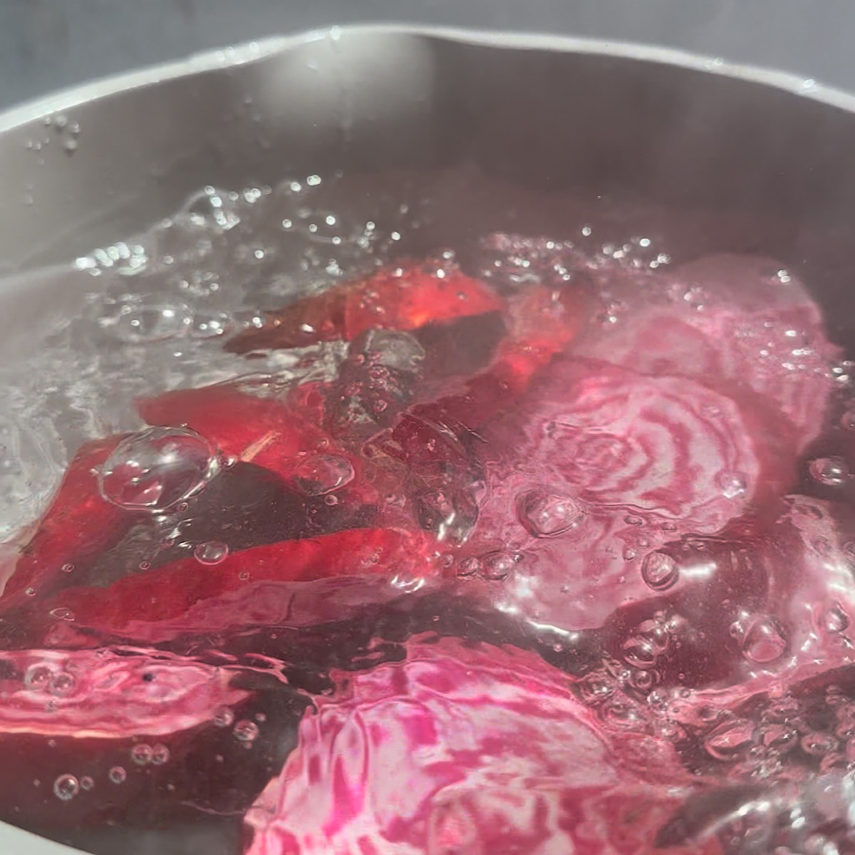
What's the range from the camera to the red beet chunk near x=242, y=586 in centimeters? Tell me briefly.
It's 19.2 cm away.
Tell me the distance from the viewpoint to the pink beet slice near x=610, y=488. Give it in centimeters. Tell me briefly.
The depth is 21.0 cm.
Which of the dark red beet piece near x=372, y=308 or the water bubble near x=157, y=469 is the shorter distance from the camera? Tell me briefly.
The water bubble, it seems.
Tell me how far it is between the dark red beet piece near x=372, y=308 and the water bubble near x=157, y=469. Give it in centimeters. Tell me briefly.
6.5 cm
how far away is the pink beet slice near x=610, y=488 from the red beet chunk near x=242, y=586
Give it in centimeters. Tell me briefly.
Looks like 6.4 cm.
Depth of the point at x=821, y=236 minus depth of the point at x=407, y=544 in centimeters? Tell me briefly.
Looks like 5.1 cm.
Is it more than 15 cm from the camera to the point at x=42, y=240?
Yes.
